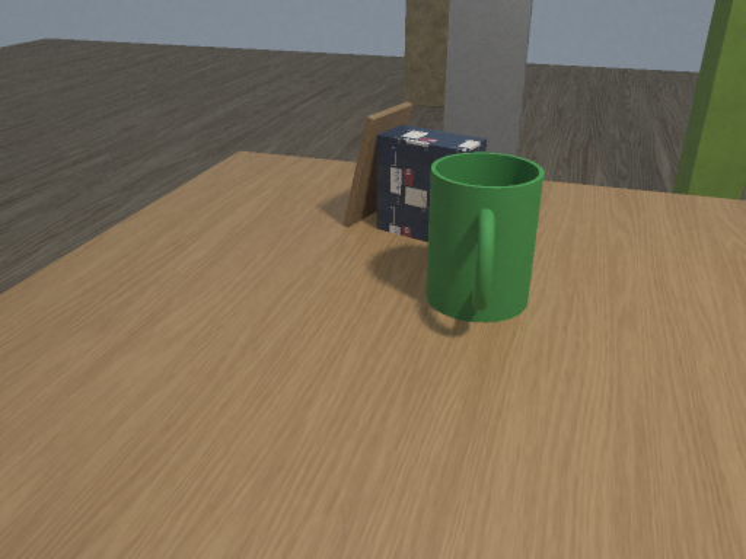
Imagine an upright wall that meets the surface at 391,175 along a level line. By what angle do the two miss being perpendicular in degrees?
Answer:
90 deg
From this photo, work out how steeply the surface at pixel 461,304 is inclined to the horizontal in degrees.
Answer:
90 deg
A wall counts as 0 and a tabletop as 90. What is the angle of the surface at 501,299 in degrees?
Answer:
0 deg
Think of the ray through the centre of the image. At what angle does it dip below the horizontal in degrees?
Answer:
28 deg
